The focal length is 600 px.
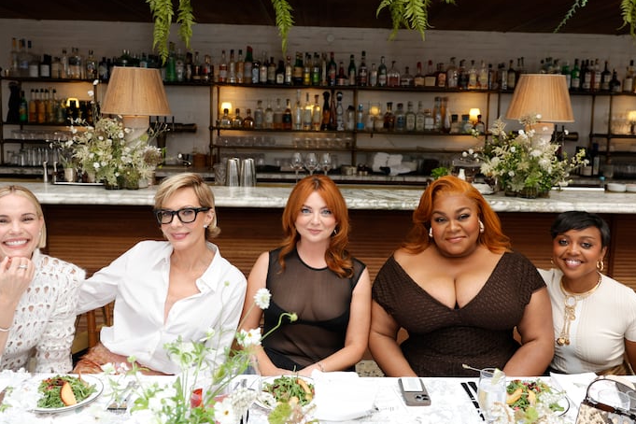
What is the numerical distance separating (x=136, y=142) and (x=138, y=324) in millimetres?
1824

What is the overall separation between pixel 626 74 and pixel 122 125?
5.63m

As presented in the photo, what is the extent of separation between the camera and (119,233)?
11.2 ft

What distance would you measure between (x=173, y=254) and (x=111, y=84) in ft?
5.98

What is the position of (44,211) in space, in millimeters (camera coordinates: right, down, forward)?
(-1550, -3, 3372)

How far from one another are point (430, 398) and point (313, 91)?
208 inches

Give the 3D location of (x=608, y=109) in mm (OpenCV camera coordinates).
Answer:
(3237, -1141, 6852)

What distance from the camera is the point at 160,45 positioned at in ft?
4.89

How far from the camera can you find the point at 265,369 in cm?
220

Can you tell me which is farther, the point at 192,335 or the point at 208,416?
the point at 192,335

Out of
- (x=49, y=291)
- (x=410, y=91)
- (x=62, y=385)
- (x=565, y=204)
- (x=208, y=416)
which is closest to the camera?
(x=208, y=416)

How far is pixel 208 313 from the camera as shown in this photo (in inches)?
84.9

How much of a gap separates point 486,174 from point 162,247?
2.06m

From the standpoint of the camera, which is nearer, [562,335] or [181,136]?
[562,335]

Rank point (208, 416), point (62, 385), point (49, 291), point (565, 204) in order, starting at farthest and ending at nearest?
point (565, 204), point (49, 291), point (62, 385), point (208, 416)

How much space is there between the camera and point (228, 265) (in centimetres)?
227

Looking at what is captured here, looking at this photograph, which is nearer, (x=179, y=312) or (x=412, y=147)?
(x=179, y=312)

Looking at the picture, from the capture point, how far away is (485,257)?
235 cm

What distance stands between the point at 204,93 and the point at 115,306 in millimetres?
4724

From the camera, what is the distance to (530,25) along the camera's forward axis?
6.26 meters

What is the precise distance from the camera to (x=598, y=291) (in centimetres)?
232

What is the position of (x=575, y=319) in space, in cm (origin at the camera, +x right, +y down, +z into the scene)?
(97, 41, 232)

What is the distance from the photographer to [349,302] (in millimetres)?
2366
